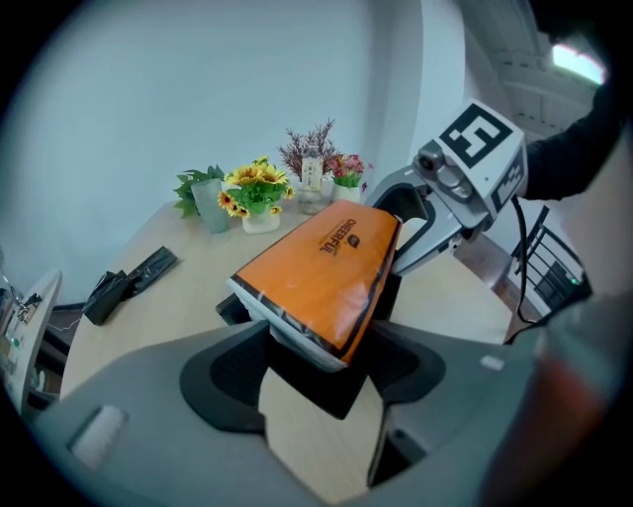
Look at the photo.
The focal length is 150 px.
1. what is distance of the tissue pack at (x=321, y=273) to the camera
0.093 meters
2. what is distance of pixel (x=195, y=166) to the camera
0.589 meters
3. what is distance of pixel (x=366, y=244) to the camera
0.117 meters
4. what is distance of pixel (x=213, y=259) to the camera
0.297 meters
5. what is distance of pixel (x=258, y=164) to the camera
0.339 meters
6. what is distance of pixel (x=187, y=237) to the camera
0.354 meters
